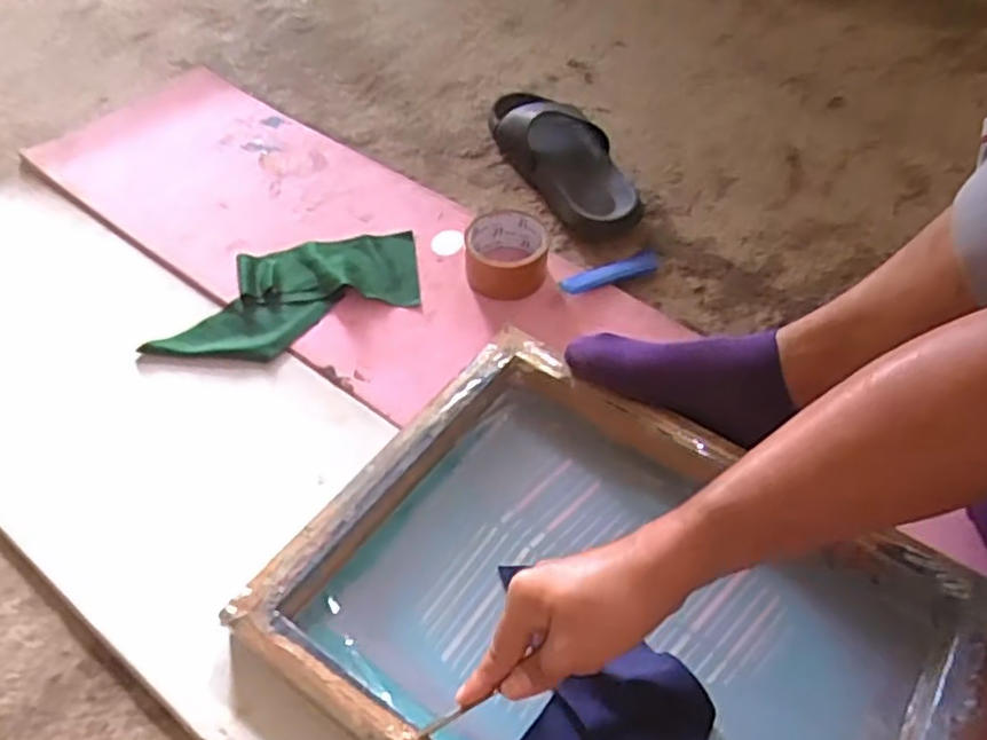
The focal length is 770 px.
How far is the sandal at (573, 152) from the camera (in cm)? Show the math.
Edges: (509, 93), (624, 224)
Actual size: about 21.2 cm
Apparent size = sqrt((624 - 509)^2 + (224 - 93)^2) = 174 px
Distance = focal length * actual size / apparent size = 770 * 21.2 / 174 = 93.8 cm
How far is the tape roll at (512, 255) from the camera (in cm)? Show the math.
Edges: (507, 209), (507, 300)
Actual size: about 9.6 cm
Apparent size = 300 - 209 = 91 px
Distance = focal length * actual size / apparent size = 770 * 9.6 / 91 = 81.2 cm
